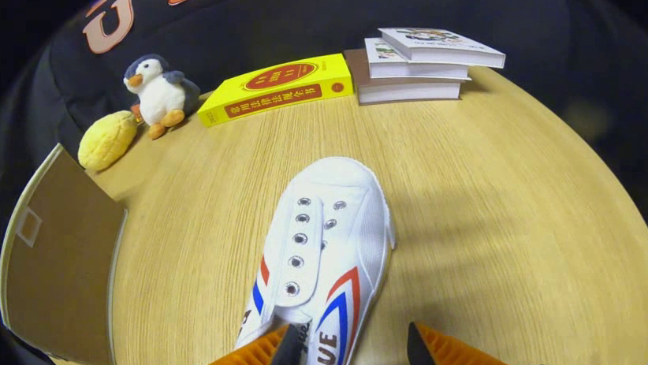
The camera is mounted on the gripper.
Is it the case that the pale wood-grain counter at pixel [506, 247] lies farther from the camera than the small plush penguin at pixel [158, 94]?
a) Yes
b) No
b)
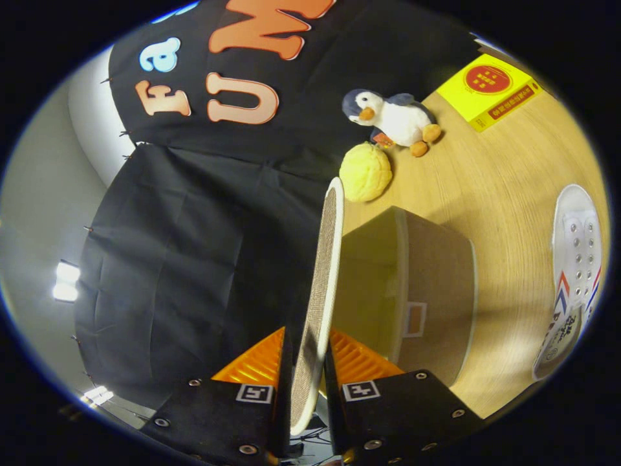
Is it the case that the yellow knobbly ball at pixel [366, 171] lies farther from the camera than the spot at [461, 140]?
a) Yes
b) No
a)
